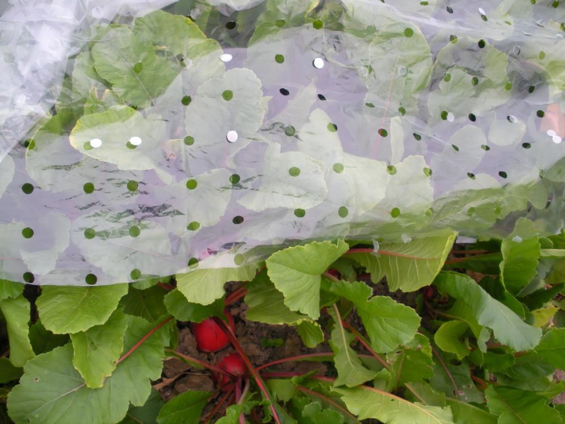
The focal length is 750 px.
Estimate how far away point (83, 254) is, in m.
0.435
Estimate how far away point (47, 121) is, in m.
0.422
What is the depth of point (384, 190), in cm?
45.2
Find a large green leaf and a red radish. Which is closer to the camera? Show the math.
Large green leaf: pixel (489, 311), depth ≈ 46.8 cm
Red radish: pixel (212, 334), depth ≈ 54.9 cm
Depths: 46.8 < 54.9
Answer: large green leaf
